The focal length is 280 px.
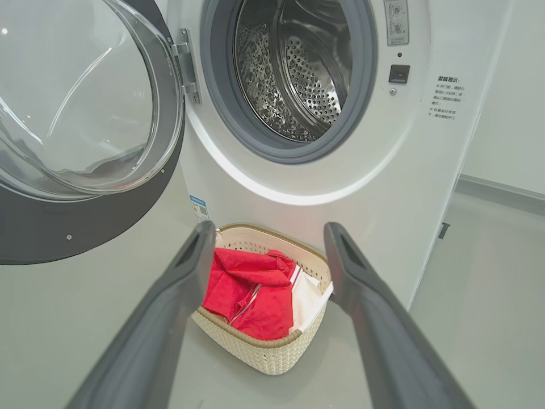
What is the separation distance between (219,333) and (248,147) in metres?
0.354

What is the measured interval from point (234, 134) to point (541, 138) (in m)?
0.828

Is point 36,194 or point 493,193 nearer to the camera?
point 36,194

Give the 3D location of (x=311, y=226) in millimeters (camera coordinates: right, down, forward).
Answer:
(75, 44, 546)

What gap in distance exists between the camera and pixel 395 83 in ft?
1.232

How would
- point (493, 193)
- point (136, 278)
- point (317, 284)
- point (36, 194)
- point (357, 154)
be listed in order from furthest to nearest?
1. point (493, 193)
2. point (136, 278)
3. point (317, 284)
4. point (357, 154)
5. point (36, 194)

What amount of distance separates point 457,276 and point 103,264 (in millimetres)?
927

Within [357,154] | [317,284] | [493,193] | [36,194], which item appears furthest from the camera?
[493,193]

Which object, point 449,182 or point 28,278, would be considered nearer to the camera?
point 449,182

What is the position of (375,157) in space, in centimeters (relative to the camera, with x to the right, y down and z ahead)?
(15.3, -7.0, 43.2)

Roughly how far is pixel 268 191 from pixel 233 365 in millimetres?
346

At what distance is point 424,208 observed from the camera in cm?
40.6

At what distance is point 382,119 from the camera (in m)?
0.404

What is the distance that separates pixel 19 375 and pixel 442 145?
2.687ft

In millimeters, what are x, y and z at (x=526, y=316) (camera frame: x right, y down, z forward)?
(531, 233, 570)

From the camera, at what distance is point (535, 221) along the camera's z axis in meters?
0.850

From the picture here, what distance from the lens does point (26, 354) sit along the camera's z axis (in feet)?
1.689

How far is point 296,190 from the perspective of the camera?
548 mm

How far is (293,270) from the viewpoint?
57.8 centimetres

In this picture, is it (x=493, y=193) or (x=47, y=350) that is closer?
(x=47, y=350)

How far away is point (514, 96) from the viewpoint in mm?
773

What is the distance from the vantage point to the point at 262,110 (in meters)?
0.580

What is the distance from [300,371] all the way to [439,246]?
516 millimetres
